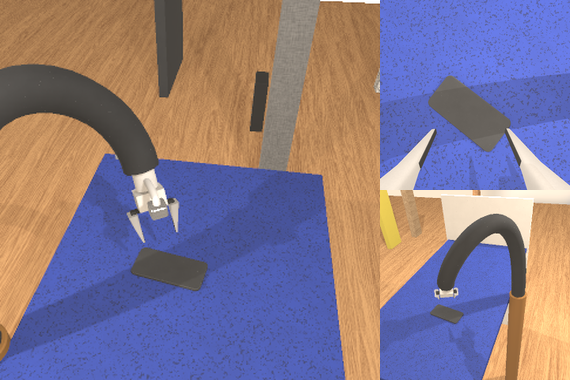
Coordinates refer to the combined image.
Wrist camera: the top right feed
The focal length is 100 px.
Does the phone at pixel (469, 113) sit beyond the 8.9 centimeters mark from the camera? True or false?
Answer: true
